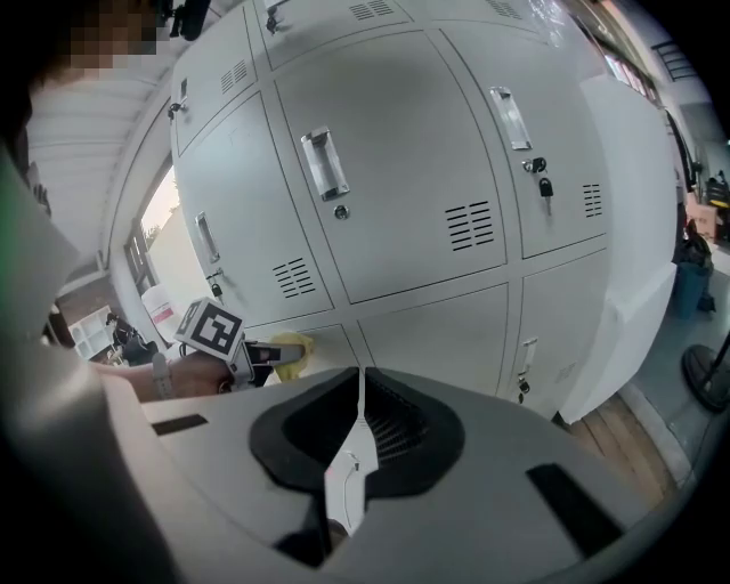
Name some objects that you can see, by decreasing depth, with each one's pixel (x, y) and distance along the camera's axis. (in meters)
1. grey metal locker: [459, 341], 0.288 m
2. grey metal locker: [237, 207], 0.251 m

